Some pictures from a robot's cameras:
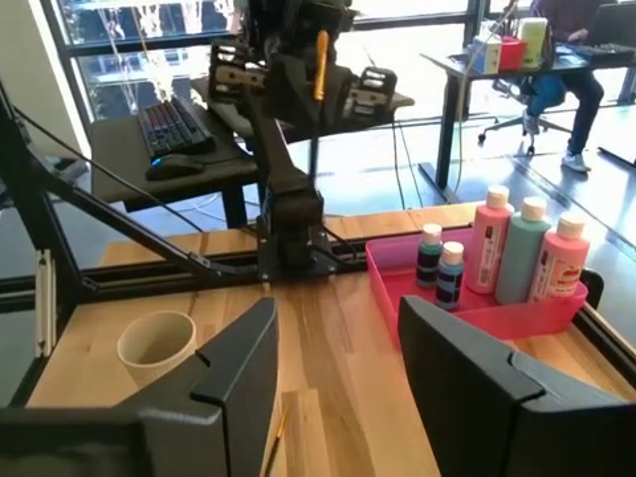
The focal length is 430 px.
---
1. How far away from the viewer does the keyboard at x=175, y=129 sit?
1.08 m
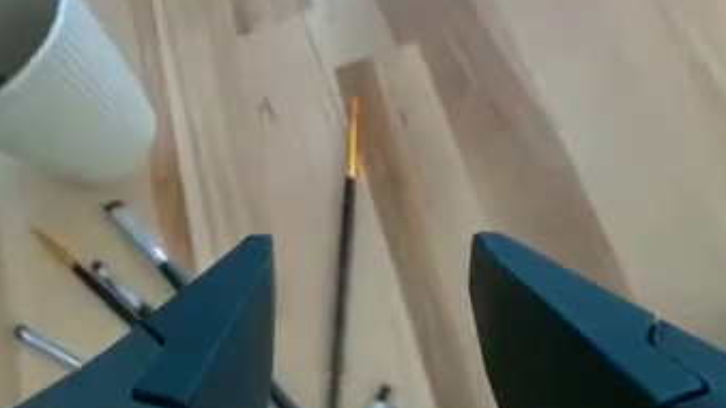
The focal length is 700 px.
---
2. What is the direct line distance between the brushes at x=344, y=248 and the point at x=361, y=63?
0.09 m
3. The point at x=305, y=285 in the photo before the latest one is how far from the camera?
0.69 m
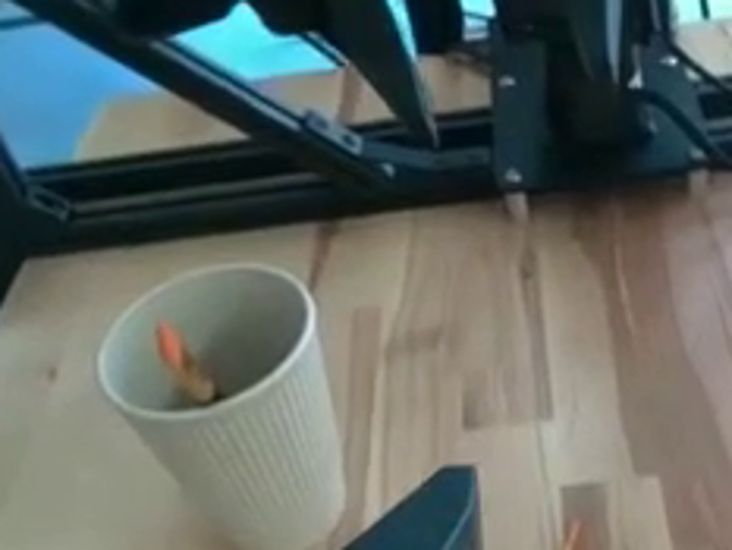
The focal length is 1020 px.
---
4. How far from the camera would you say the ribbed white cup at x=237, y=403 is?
0.37 m
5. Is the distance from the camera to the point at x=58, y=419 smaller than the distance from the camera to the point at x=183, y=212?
yep
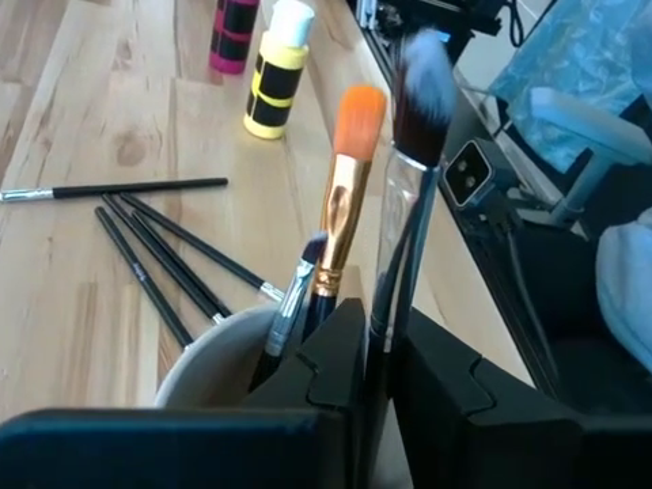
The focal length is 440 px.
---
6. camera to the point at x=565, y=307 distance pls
0.61 m
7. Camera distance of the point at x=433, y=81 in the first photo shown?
3.51 m
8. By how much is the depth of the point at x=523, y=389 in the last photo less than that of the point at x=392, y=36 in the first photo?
3.26 m
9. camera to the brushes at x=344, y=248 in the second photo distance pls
0.31 m
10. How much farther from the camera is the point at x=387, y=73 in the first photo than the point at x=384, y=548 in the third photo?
0.33 m
